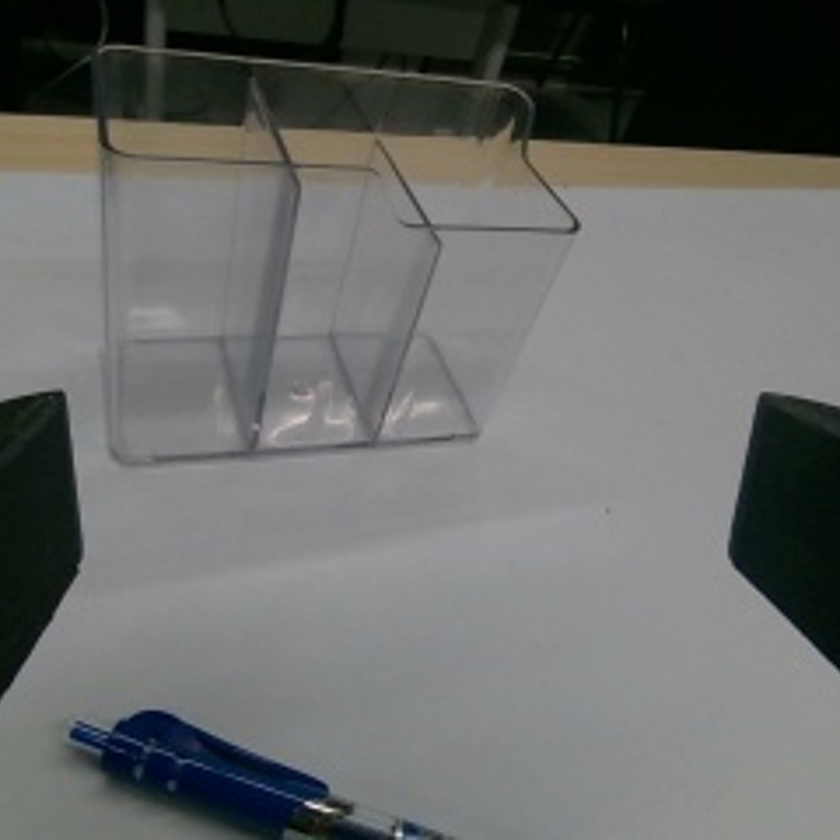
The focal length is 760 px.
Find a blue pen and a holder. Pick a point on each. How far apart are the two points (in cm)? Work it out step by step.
Blue pen: pixel (159, 754), depth ≈ 16.8 cm
Holder: pixel (337, 229), depth ≈ 20.3 cm
Difference across the image ≈ 13.1 cm
Depth difference = 20.3 - 16.8 = 3.5 cm
Total distance = sqrt(difference across the image^2 + depth difference^2) = sqrt(13.1^2 + 3.5^2) = 13.6 cm
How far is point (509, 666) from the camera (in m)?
0.211
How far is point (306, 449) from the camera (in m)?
0.254
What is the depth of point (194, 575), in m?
0.211
